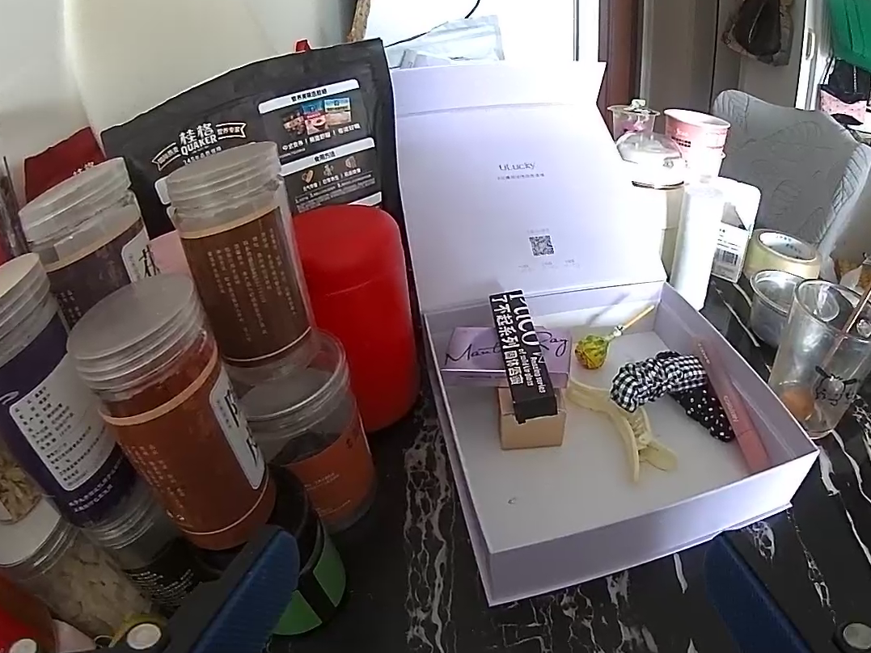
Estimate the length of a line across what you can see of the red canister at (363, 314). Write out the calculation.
Physical span: about 16.5 cm
Opposite edges: (341, 205), (386, 426)
Span in the image = sqrt((386 - 341)^2 + (426 - 205)^2) = 226 px
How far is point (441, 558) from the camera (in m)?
0.29
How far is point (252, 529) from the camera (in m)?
0.21
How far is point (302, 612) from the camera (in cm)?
23.4
